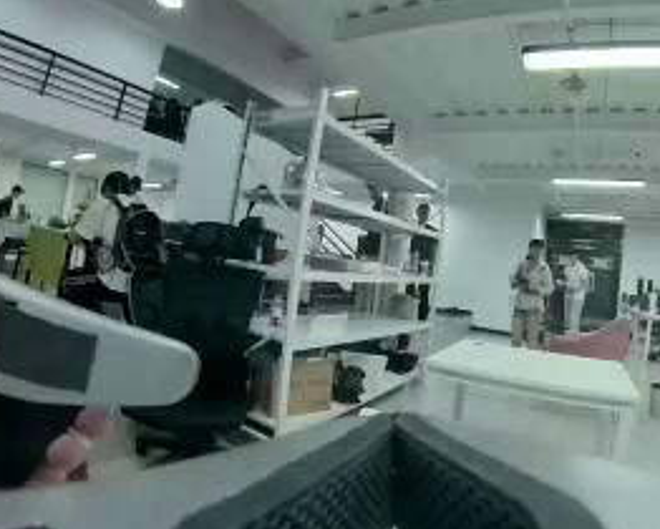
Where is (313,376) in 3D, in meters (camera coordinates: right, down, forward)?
(-0.105, 0.669, 2.247)

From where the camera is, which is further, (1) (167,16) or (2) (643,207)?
(1) (167,16)

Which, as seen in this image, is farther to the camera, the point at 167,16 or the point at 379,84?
the point at 167,16

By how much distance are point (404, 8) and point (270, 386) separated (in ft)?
8.672

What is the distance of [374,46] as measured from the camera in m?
2.906

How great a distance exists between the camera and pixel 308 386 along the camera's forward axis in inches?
87.99

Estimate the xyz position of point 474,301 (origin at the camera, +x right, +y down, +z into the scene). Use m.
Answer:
(2.344, 0.629, 5.857)

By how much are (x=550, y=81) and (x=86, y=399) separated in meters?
3.854

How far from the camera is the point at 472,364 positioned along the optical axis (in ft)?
4.801

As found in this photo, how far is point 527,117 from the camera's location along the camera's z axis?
3.563m

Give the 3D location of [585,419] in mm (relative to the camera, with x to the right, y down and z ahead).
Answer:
(2119, 1388, 2682)

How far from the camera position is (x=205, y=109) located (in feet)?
24.492

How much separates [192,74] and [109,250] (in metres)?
6.754

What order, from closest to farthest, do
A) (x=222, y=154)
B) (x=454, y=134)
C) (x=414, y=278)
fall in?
(x=414, y=278), (x=454, y=134), (x=222, y=154)

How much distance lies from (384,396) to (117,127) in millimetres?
6838

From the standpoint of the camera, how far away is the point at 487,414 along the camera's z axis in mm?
2868

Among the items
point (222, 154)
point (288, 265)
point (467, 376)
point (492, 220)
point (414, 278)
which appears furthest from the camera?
point (222, 154)

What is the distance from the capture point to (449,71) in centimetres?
315.6

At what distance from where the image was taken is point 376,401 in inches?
119.09

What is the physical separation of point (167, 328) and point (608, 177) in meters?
5.413

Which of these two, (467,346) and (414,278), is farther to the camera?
(414,278)

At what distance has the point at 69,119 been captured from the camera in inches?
234.22

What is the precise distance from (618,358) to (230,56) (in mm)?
8212
